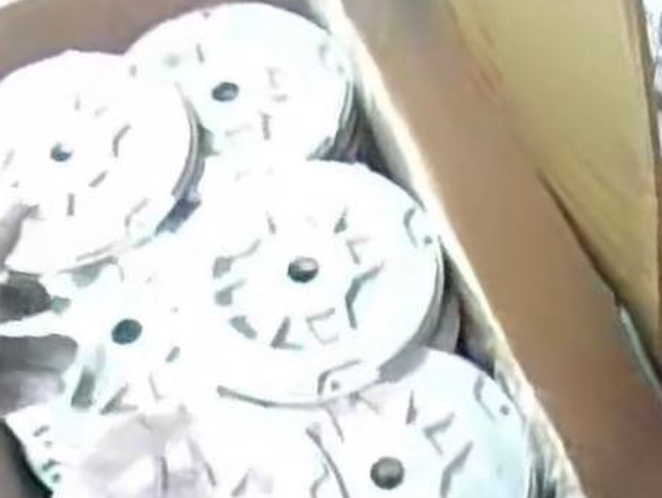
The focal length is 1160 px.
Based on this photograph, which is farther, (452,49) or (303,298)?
(452,49)

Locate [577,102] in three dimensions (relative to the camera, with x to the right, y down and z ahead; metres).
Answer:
(0.126, -0.076, 0.590)

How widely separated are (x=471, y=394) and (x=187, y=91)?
0.243m

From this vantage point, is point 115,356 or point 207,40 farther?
point 207,40

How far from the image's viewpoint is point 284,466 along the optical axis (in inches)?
21.79

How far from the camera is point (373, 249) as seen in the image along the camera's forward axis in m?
0.602

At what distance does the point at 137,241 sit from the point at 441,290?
0.163 meters

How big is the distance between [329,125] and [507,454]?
0.709ft

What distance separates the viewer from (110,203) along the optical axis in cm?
64.6

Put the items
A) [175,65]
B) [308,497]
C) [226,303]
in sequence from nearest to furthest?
[308,497] < [226,303] < [175,65]

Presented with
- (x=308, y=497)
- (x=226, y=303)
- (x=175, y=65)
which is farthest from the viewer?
(x=175, y=65)

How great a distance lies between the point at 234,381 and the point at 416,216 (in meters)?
0.126

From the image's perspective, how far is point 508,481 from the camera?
54.5cm

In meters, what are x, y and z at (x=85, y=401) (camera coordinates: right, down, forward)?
(-0.120, 0.076, 0.596)

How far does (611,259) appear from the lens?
60.9cm

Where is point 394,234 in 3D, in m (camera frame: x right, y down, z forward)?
(0.033, -0.008, 0.606)

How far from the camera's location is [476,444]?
557 millimetres

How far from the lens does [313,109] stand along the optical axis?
66.5cm

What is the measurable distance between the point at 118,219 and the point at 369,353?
0.160 metres

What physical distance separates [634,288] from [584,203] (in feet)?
0.184

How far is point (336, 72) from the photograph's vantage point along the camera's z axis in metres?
0.682

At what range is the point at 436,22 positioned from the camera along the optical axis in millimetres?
727
